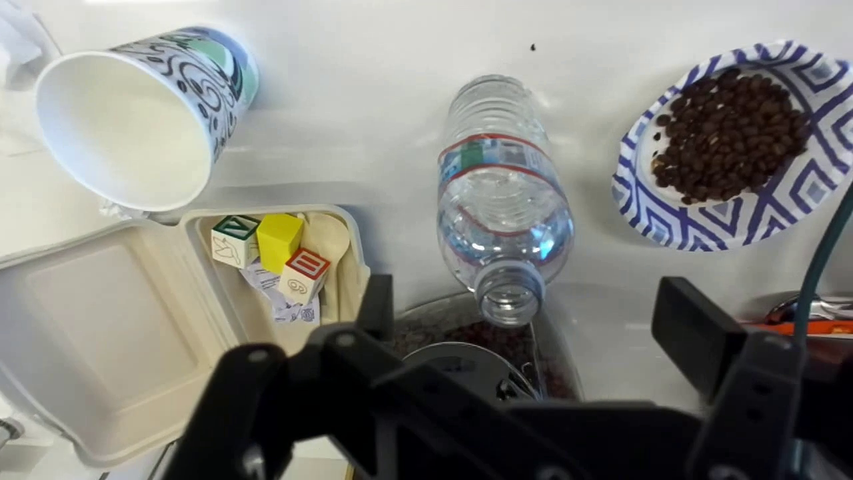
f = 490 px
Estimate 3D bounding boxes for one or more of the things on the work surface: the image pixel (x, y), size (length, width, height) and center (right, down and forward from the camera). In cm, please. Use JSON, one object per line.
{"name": "clear plastic bottle", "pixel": [506, 224], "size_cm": [5.9, 4.5, 19.1], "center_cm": [3.9, -4.2, 25.9]}
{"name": "patterned paper cup", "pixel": [143, 125], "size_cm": [8.2, 8.0, 11.0], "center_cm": [-14.8, -8.3, 29.2]}

